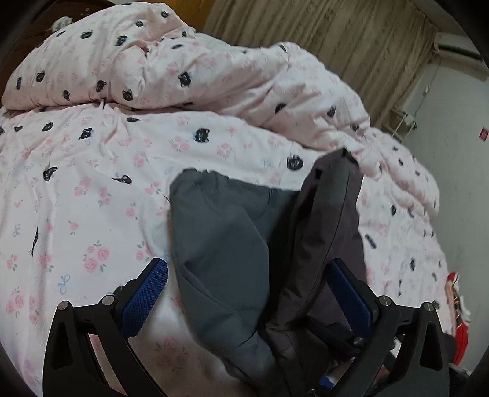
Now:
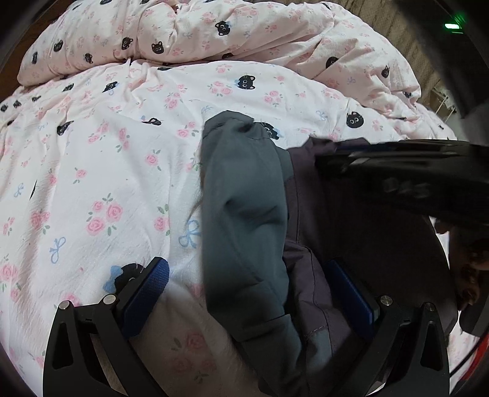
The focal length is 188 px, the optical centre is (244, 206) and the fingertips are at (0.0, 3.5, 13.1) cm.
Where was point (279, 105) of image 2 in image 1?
[229, 157]
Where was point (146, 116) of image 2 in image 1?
[119, 173]
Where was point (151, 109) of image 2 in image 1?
[123, 166]
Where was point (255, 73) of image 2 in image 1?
[210, 126]
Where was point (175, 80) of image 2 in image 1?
[142, 134]
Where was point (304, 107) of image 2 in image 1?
[250, 157]
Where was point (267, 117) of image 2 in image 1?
[218, 169]
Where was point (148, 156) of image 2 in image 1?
[127, 209]
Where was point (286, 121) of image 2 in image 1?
[234, 171]
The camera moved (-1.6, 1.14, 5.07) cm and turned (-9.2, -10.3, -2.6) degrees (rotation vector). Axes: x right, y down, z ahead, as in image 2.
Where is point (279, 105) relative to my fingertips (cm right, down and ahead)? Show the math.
Same point in image 1: (229, 157)
Lens distortion: too large to triangulate
Depth: about 21.6 cm
Right of the camera: about 4.5 cm
Down from the camera: about -13.1 cm
From the fingertips = (right, down, depth) - fingertips = (4.5, -13.1, 21.6) - (0.0, 3.5, 13.1) = (4.5, -16.6, 8.5) cm
Would closing now pinch that exact spot? no
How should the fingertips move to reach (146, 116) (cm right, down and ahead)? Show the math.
Same point in image 1: (119, 173)
Lens distortion: too large to triangulate
Depth: about 15.7 cm
Right of the camera: about -10.1 cm
Down from the camera: about -9.1 cm
From the fingertips = (right, down, depth) - fingertips = (-10.1, -9.1, 15.7) - (0.0, 3.5, 13.1) = (-10.1, -12.6, 2.6) cm
Would closing now pinch that exact spot? no
